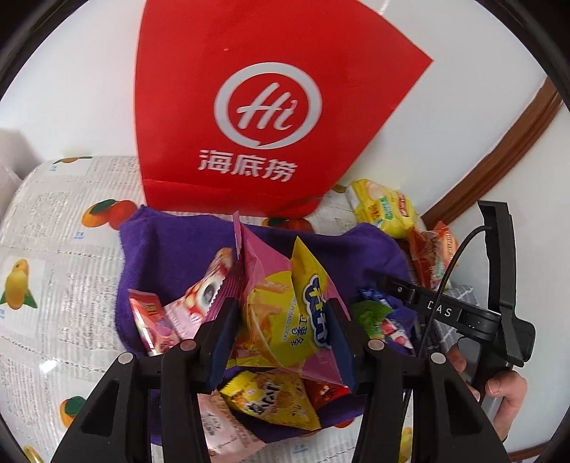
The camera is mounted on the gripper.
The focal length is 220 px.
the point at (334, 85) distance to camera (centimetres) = 13
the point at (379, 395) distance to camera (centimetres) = 5
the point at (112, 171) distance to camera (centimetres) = 23
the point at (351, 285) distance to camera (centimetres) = 28
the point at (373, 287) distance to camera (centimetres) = 28
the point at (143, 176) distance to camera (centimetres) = 19
